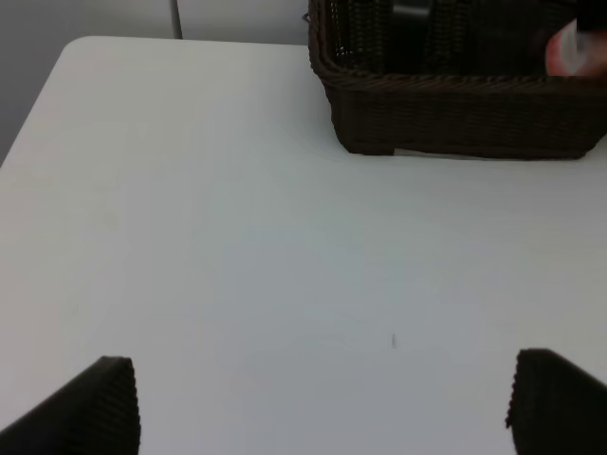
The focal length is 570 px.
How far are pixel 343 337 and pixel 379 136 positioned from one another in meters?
0.192

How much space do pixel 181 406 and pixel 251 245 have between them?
0.463 feet

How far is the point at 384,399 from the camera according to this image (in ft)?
1.280

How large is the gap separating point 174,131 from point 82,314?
206 mm

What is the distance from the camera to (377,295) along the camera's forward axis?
0.443 m

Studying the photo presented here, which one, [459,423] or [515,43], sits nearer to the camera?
[459,423]

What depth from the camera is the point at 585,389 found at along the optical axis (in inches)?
3.91

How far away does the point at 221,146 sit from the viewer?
542 millimetres

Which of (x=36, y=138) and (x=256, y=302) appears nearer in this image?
(x=256, y=302)

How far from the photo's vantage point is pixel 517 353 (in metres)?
0.416

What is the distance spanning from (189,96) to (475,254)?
12.72 inches

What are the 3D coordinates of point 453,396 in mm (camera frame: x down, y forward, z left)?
(112, 393, -99)

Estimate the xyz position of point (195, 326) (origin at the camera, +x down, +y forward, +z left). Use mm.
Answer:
(70, 421, 82)

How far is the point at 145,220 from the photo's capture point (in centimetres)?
48.2

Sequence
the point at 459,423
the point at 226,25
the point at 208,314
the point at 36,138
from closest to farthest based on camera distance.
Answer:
the point at 459,423
the point at 208,314
the point at 36,138
the point at 226,25

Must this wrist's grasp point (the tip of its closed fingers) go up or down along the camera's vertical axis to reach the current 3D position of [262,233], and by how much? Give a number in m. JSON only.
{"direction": "up", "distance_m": 0.028}

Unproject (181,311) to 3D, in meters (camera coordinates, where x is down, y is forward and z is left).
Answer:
(0.060, 0.428, 0.094)

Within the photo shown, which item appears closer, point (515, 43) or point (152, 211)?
point (152, 211)

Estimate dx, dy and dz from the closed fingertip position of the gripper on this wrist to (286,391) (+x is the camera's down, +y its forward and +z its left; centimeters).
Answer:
(7.8, 26.8, 1.8)

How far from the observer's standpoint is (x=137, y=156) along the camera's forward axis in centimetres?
52.9

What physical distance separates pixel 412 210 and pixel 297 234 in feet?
0.339

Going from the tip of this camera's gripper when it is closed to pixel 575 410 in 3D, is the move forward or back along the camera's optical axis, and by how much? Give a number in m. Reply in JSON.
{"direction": "back", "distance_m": 0.027}

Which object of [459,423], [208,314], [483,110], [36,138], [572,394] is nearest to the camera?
[572,394]

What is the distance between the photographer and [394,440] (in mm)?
373

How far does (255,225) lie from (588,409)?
0.401 m

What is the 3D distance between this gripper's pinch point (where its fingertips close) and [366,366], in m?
0.291

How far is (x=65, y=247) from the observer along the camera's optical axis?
461mm
